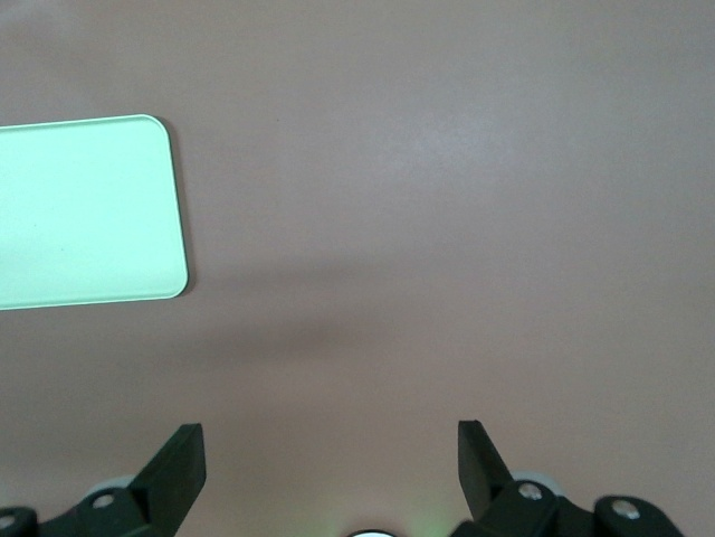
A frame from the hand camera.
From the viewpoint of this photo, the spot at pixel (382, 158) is 608mm away.
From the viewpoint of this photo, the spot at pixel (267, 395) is 677mm away.
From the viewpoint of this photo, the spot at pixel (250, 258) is 641mm away.
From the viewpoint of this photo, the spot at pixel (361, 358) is 659mm away.
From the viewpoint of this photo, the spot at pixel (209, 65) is 597mm away.
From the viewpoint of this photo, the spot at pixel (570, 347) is 642mm away.
